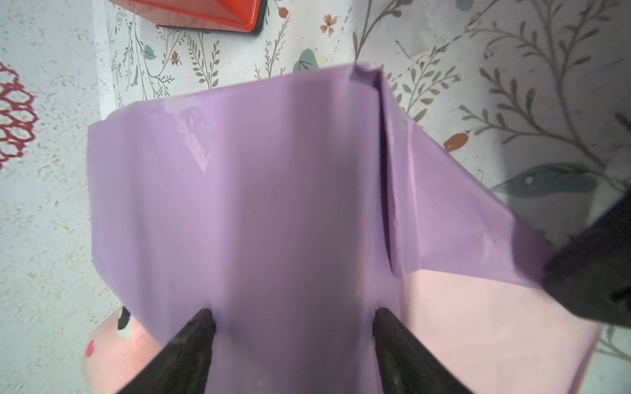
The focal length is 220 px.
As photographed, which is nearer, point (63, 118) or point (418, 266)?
point (418, 266)

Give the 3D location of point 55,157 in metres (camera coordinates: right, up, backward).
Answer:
(-0.359, 0.052, -0.327)

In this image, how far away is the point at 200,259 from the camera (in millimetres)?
96

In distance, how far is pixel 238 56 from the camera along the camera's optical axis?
0.174 metres

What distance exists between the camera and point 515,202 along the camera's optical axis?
9.1 centimetres

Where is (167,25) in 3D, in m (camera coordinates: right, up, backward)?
(-0.126, 0.155, -0.215)

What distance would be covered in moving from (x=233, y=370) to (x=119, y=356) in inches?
8.71

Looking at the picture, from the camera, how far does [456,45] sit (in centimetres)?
9.7

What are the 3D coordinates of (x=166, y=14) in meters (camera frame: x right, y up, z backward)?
(-0.105, 0.138, -0.179)

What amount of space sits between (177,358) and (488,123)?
5.57 inches

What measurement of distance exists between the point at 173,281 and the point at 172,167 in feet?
0.176

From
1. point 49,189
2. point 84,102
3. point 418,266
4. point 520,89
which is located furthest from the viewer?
point 84,102

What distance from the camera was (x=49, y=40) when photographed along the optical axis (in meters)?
0.318

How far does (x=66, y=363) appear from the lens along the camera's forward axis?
0.343m

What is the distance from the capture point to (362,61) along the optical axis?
0.394 feet

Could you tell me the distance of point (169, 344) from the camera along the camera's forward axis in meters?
0.073

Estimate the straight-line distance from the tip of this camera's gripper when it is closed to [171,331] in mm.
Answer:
73

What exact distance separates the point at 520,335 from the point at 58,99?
54.1 centimetres

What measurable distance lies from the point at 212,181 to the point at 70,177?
1.339 ft

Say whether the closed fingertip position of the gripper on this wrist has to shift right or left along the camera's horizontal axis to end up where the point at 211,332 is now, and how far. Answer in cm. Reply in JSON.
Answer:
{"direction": "left", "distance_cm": 3.4}

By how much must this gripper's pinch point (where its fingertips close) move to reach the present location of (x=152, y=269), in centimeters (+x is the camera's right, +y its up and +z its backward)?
(-7.8, 1.3, -2.7)

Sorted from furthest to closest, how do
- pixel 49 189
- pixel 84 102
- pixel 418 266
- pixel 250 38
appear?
pixel 84 102 > pixel 49 189 > pixel 250 38 > pixel 418 266

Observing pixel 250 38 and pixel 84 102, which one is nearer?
pixel 250 38

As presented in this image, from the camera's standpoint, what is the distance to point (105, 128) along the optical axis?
0.420 feet

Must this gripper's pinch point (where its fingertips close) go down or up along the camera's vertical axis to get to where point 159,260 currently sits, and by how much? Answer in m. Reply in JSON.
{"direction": "up", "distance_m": 0.019}

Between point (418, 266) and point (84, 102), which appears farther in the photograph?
point (84, 102)

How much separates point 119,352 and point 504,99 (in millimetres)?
352
